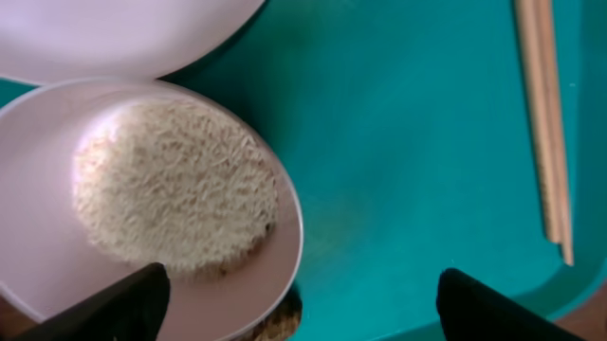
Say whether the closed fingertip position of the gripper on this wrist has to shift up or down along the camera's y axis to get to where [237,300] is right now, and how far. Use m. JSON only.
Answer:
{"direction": "down", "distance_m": 0.029}

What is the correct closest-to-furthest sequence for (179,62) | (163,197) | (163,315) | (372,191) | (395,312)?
(163,315) → (179,62) → (163,197) → (372,191) → (395,312)

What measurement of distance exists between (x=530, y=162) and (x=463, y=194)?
41 mm

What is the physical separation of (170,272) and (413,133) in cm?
14.6

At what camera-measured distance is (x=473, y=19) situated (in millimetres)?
143

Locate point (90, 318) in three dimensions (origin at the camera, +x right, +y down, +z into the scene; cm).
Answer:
(-4.3, 3.0, 6.2)

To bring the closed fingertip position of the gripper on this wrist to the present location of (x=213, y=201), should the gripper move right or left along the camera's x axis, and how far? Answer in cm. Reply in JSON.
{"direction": "left", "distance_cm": 4.1}

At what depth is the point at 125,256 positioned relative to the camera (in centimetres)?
15.6

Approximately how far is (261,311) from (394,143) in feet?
0.344

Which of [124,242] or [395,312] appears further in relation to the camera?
[395,312]

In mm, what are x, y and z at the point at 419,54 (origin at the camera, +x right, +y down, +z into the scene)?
(55, -56, 147)

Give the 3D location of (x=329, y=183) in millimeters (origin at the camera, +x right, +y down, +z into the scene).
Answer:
(14, 6, 168)

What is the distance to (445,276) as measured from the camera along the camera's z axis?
9.3 centimetres

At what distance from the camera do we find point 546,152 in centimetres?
16.8

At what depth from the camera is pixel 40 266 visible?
13.0 cm

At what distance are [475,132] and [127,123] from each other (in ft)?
0.561

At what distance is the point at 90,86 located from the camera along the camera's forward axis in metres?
0.104

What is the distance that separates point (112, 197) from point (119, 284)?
3.37 inches

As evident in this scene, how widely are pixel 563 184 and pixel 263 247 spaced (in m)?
0.174

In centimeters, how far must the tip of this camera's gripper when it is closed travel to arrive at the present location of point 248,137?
6.7

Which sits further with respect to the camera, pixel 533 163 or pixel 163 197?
pixel 533 163

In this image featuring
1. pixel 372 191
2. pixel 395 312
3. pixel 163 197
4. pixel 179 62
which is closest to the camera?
pixel 179 62

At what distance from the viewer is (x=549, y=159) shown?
16.9 cm

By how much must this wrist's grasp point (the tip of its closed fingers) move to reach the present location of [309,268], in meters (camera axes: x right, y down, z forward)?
(0.004, 0.026, 0.093)

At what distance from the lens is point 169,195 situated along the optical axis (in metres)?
0.145

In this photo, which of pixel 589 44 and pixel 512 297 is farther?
pixel 512 297

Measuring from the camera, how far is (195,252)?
0.155 metres
